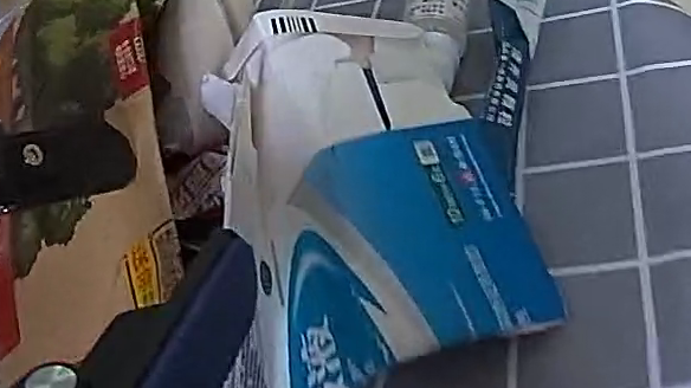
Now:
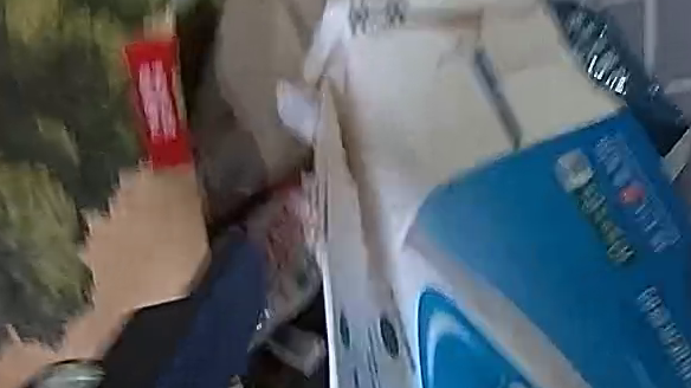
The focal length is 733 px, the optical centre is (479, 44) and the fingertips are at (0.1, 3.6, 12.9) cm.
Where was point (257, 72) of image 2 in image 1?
[191, 58]
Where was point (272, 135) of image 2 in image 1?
[199, 111]
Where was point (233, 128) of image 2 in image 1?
[170, 98]
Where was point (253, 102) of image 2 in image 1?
[186, 81]
